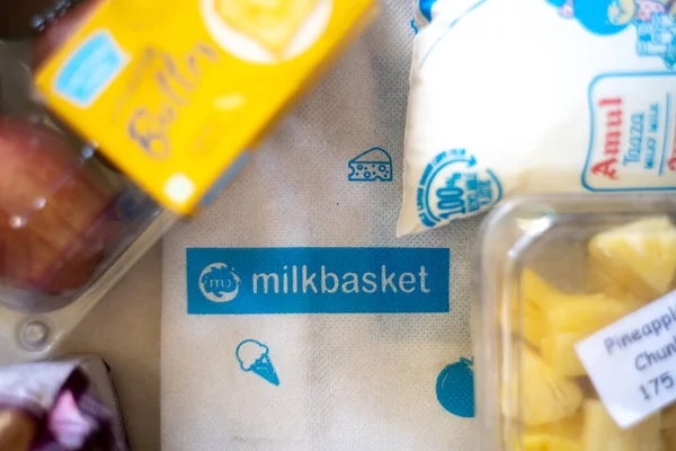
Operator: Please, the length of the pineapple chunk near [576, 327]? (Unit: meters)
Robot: 0.037
